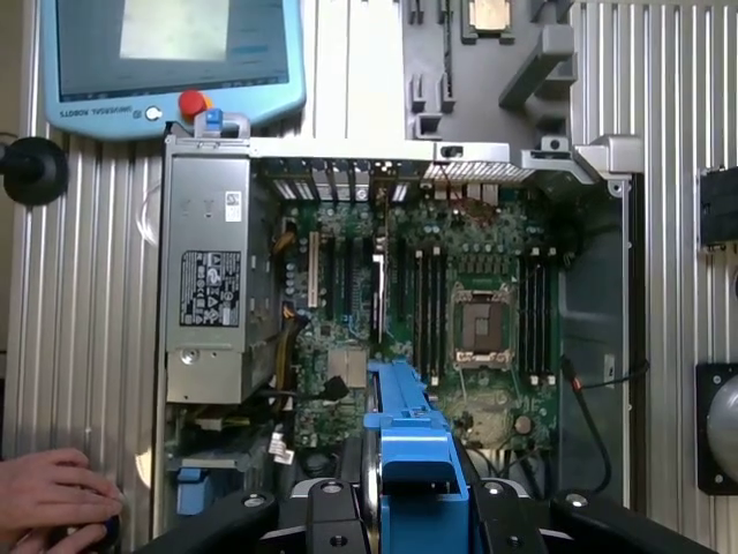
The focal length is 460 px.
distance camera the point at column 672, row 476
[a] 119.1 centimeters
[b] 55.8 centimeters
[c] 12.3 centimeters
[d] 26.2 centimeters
[b] 55.8 centimeters
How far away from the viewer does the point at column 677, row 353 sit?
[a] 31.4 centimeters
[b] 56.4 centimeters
[b] 56.4 centimeters
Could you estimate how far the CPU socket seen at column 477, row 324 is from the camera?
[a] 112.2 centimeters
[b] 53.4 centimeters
[b] 53.4 centimeters
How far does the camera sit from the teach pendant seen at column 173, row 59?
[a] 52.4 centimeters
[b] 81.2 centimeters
[a] 52.4 centimeters
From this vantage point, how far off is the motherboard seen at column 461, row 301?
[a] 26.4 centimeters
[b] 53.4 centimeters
[b] 53.4 centimeters
